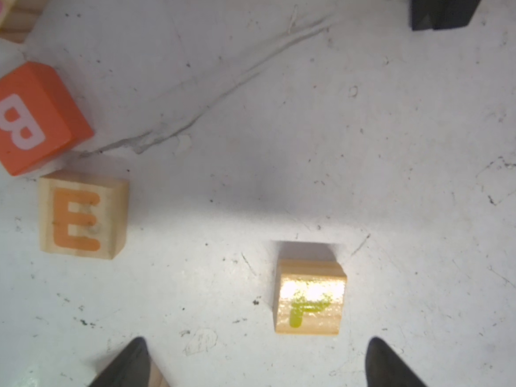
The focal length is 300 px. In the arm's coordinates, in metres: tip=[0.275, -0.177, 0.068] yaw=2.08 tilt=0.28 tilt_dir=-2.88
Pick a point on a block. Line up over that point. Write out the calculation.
Block: pixel (26, 116)
Going straight down, the gripper lands at: (254, 275)
Offset right in the picture: about -0.084 m
Offset up in the picture: about 0.071 m
Picture right, in the arm's axes = (cos(yaw), sin(yaw)) = (cos(2.08), sin(2.08)) = (-0.487, 0.873)
Picture up, in the arm's axes = (-sin(yaw), cos(yaw)) = (-0.873, -0.487)
Move = offset right * picture right + offset up * picture up = -0.084 * (-0.487, 0.873) + 0.071 * (-0.873, -0.487) = (-0.021, -0.108) m
New position = tip + move = (0.275, -0.177) + (-0.021, -0.108) = (0.254, -0.285) m
Distance to move = sqrt((-0.021)^2 + (-0.108)^2) = 0.110 m
Lined up before moving (within 0.02 m)? 0.110 >= 0.02, so no
